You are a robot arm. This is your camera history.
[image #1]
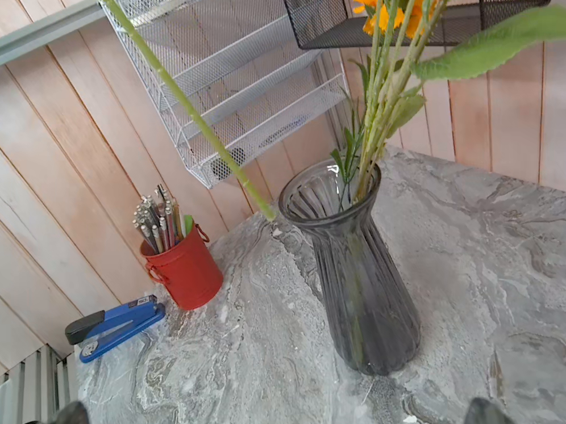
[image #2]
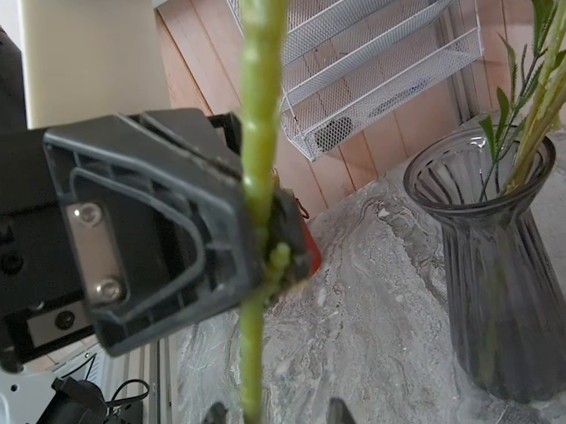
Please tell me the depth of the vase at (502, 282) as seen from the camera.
The vase at (502, 282) sits 29.7 centimeters from the camera.
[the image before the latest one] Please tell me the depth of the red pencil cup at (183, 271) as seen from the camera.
The red pencil cup at (183, 271) has a depth from the camera of 59.7 centimeters.
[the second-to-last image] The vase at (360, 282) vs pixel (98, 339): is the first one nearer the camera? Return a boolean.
True
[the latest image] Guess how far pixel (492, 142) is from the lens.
The estimated depth of pixel (492, 142) from the camera is 28.3 centimeters.
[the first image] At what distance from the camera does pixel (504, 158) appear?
Relative to the camera, pixel (504, 158) sits at a depth of 59.8 centimeters.
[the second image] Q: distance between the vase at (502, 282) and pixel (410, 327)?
The distance separating the vase at (502, 282) and pixel (410, 327) is roughly 17.8 centimeters.
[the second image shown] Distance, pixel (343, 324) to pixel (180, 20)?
Measured in 3D, the distance from pixel (343, 324) to pixel (180, 20) is 49.8 centimeters.
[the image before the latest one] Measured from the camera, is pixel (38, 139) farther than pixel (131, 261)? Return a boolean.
False
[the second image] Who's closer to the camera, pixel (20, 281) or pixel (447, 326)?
Comparing pixel (20, 281) with pixel (447, 326), the nearer to the camera is pixel (20, 281).
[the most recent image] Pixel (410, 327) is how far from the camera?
Pixel (410, 327) lies at roughly 45.5 centimeters from the camera.
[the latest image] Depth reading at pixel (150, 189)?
The picture puts pixel (150, 189) at a depth of 9.4 centimeters.
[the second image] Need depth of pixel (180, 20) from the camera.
Relative to the camera, pixel (180, 20) sits at a depth of 60.1 centimeters.
